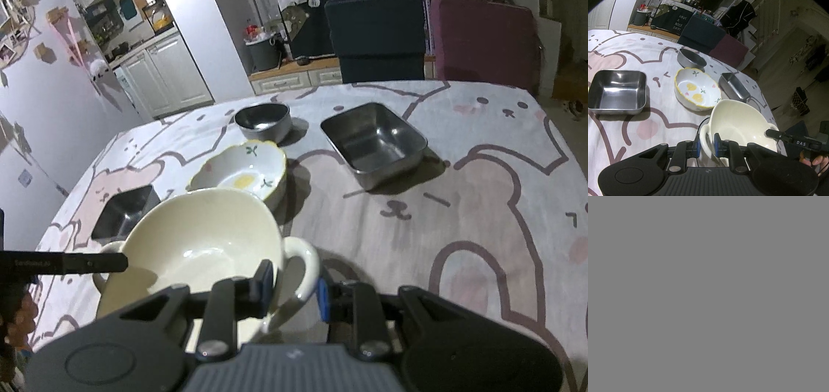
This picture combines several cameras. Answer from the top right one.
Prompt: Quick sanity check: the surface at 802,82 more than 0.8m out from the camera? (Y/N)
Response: Y.

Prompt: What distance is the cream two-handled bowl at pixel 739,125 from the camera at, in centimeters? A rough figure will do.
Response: Somewhere near 24cm.

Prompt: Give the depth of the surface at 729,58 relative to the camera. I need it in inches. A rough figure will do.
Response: Roughly 77in from the viewpoint.

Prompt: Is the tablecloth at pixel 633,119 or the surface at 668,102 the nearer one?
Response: The tablecloth at pixel 633,119 is in front.

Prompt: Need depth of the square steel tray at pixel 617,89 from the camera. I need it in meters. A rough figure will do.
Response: The camera is 0.20m from the square steel tray at pixel 617,89.

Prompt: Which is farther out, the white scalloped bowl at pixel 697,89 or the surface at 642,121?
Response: The more distant is the white scalloped bowl at pixel 697,89.

